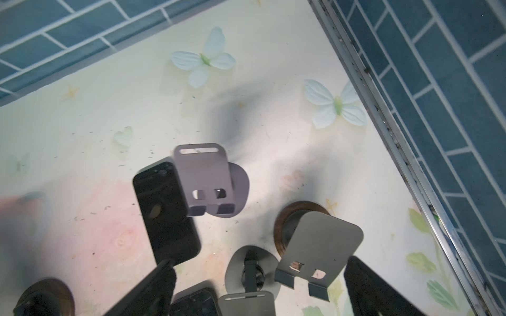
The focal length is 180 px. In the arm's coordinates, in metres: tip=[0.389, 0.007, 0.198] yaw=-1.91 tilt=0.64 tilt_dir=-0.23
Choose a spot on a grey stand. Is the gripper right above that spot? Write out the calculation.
Grey stand: pixel (325, 239)
Spot straight below the gripper: (265, 220)
Offset right in the picture ~ 0.068 m
Offset up in the picture ~ -0.009 m
Picture right, in the arm's axes = (cos(yaw), sin(yaw)) = (cos(-1.91), sin(-1.91)) = (-0.333, -0.943)
Picture up, in the arm's axes = (-sin(yaw), cos(yaw)) = (0.943, -0.333)
Move = offset right * picture right + offset up * picture up = 0.068 * (-0.333, -0.943) + (-0.009) * (0.943, -0.333) = (-0.031, -0.061) m
Goal = tip + move = (0.389, 0.007) + (-0.031, -0.061) = (0.358, -0.054) m
Distance to move = sqrt((-0.031)**2 + (-0.061)**2) = 0.068 m
Lined up (within 0.02 m)? 0.068 >= 0.02, so no
